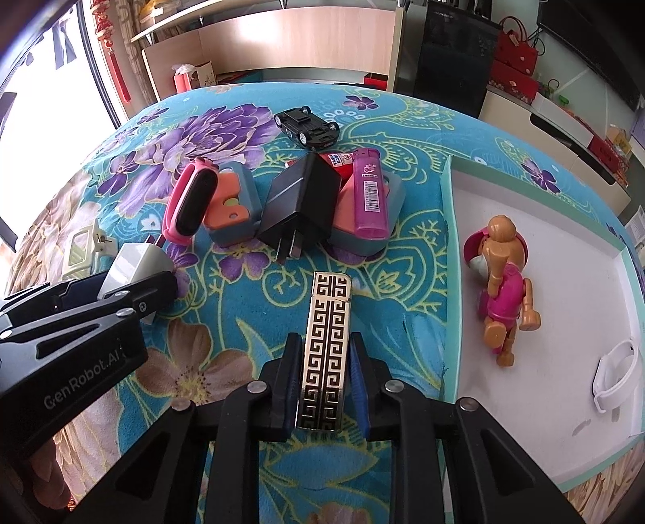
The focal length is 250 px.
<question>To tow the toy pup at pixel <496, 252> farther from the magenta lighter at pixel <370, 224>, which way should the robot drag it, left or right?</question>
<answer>right</answer>
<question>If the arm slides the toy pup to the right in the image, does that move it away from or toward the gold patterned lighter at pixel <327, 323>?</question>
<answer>away from</answer>
